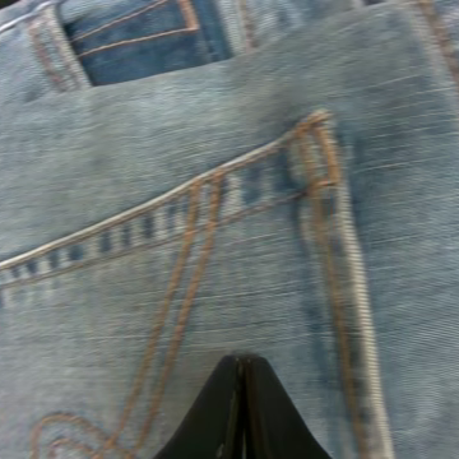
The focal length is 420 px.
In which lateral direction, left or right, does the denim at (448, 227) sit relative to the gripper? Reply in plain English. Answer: To reach the denim at (448, 227), the hand has to go right.
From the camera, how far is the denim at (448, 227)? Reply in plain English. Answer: From the viewpoint of this photo, the denim at (448, 227) is 10.0 centimetres away.
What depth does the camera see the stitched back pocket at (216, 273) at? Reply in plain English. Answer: In camera coordinates, the stitched back pocket at (216, 273) has a depth of 11.0 centimetres.
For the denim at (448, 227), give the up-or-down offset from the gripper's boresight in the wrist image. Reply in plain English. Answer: The gripper's vertical error to the denim at (448, 227), expressed in its own frame, is 3.0 centimetres up.
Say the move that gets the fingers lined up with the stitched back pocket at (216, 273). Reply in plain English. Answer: The alignment correction needed for the stitched back pocket at (216, 273) in the gripper's own frame is 0.7 centimetres left and 1.4 centimetres up.
